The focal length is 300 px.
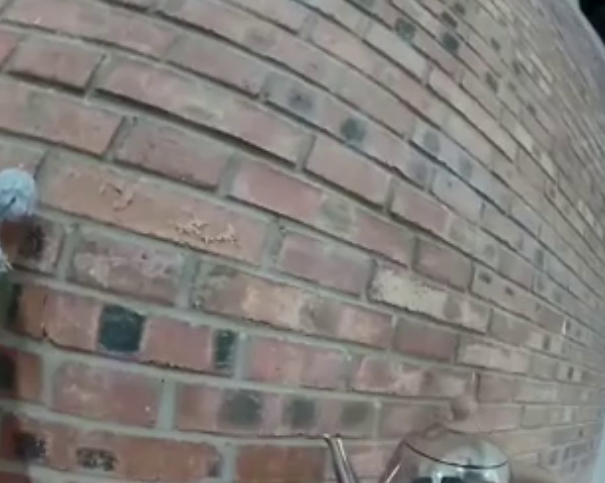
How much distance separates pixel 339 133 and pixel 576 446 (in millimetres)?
994

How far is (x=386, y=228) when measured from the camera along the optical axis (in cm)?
38.3

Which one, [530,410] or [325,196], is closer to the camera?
[325,196]

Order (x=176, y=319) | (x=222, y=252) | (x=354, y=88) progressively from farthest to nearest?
(x=354, y=88)
(x=222, y=252)
(x=176, y=319)

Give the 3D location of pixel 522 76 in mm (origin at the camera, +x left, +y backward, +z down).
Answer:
(-448, -567, -426)

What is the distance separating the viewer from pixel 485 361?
398 mm

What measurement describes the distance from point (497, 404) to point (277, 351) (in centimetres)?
40.3

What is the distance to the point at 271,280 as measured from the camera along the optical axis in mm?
330

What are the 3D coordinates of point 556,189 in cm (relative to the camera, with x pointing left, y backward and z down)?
(-56.3, -55.2, -16.9)

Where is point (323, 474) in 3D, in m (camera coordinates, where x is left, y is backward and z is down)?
(-0.002, -0.293, 0.267)

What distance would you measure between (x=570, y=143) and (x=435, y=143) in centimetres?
54.2

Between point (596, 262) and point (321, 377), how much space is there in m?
0.865

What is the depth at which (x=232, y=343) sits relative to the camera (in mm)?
306

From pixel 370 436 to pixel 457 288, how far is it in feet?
0.831

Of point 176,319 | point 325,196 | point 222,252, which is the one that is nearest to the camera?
point 176,319

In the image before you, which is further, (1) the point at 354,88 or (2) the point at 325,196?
(1) the point at 354,88

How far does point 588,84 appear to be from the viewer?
74.8 centimetres

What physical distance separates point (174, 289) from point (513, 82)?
720mm

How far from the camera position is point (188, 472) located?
0.863 feet

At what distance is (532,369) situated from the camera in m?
0.436

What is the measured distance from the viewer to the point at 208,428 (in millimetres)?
280

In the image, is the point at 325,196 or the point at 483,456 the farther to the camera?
the point at 325,196

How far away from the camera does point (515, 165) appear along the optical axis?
1.638 ft
